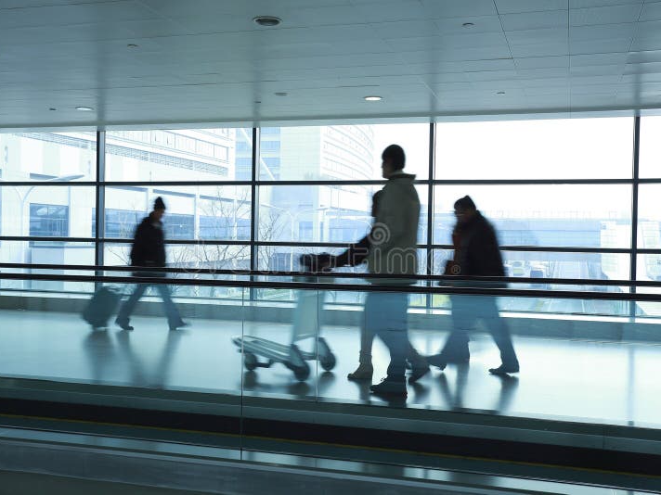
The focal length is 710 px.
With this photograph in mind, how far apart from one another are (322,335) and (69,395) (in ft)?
5.75

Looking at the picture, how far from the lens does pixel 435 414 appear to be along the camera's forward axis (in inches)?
150

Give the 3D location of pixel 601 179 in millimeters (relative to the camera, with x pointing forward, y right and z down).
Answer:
(9812, 3704, -934)

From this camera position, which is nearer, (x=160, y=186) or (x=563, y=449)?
(x=563, y=449)

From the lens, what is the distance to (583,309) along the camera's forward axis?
3.67m

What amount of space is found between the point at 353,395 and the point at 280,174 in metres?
7.50

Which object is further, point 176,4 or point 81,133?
point 81,133

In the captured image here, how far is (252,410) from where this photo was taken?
4049 mm

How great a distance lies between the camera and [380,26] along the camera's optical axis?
5.79 m

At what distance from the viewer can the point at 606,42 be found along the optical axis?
6.13 metres

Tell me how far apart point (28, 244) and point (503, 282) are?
1031 cm

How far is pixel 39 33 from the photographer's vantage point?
6195 millimetres

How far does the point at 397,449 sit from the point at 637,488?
1.19 m

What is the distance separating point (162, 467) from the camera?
373 centimetres

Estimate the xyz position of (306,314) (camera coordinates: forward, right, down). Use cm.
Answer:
(403, -13, 38)

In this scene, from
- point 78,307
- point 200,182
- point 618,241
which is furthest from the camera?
point 200,182

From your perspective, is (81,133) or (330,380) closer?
(330,380)

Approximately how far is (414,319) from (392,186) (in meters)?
1.14

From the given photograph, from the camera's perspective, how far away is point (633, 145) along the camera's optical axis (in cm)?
970

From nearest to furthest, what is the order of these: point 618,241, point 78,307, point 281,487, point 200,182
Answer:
point 281,487, point 78,307, point 618,241, point 200,182

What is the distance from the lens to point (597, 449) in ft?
11.9

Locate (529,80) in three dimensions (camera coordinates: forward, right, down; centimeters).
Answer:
(757, 210, -177)

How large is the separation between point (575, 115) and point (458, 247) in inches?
179
